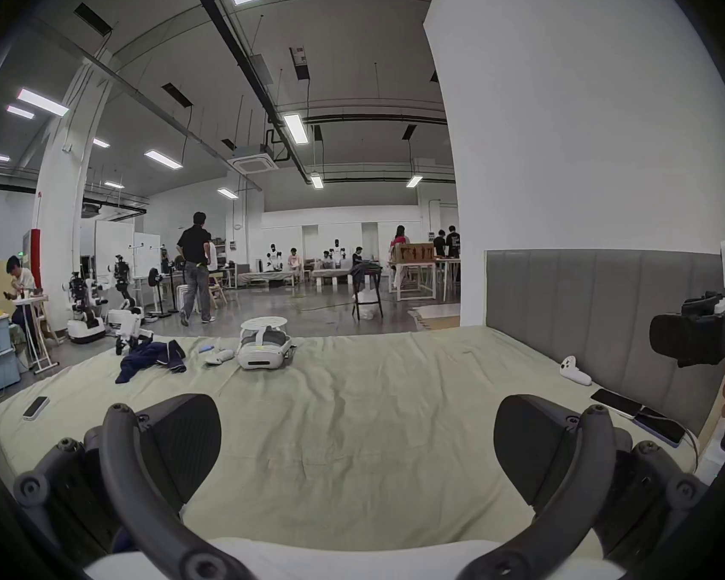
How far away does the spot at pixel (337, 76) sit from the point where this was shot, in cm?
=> The spot at pixel (337, 76) appears at a camera distance of 403.2 centimetres.
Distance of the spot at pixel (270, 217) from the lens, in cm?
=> In camera coordinates, the spot at pixel (270, 217) has a depth of 668.8 centimetres.
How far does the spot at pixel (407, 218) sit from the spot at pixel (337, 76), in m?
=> The actual distance between the spot at pixel (337, 76) and the spot at pixel (407, 218) is close to 4.305 metres.
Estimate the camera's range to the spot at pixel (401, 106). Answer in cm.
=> Along the camera's viewing axis, the spot at pixel (401, 106) is 454.0 centimetres out.
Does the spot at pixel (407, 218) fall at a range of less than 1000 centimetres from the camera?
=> yes
